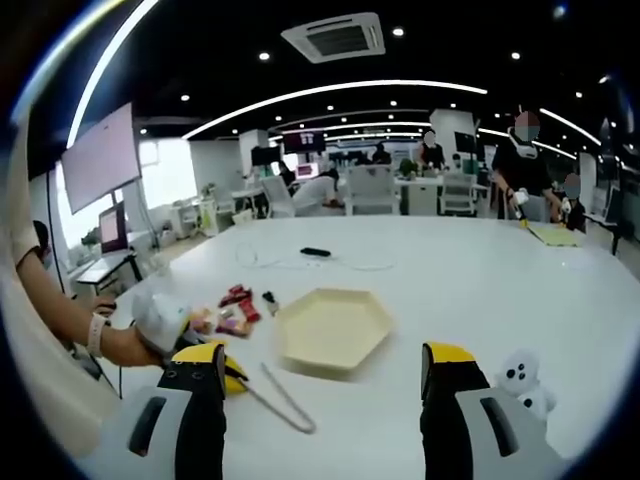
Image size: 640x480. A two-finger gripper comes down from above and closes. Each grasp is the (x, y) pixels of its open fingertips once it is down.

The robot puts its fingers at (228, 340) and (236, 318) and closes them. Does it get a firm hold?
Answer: Yes

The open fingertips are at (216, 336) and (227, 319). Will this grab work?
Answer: Yes

